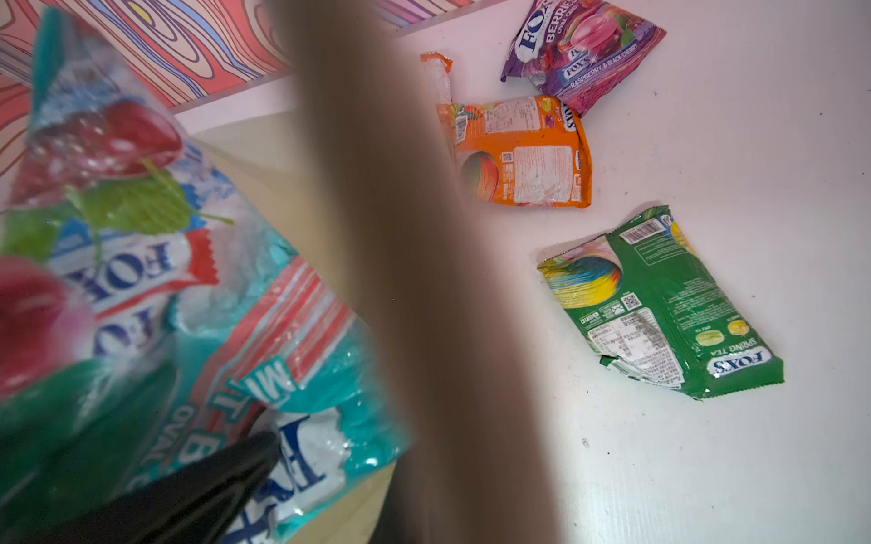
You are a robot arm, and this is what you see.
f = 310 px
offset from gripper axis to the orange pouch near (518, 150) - right 11.2 centimeters; up 4.7 centimeters
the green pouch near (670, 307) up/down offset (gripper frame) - down 5.8 centimeters
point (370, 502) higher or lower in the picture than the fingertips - lower
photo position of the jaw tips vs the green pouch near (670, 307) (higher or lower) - lower
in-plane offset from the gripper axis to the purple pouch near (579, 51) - right 17.7 centimeters; up 13.8 centimeters
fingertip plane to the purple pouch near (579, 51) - 32.6 centimeters
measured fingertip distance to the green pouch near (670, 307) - 27.9 centimeters
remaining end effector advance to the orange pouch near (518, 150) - 28.8 centimeters
